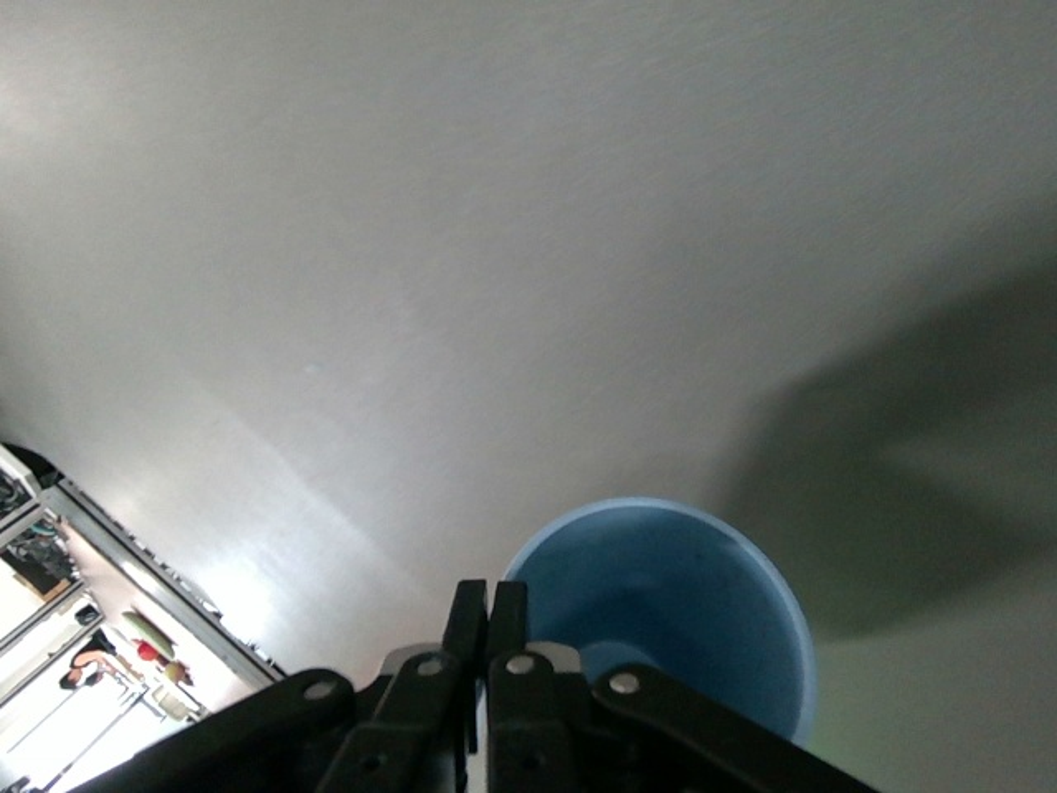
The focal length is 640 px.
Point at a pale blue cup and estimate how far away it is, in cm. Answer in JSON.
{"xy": [651, 582], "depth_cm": 19.1}
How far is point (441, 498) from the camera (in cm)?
35.4
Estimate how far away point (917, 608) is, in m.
0.212
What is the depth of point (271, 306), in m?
0.327
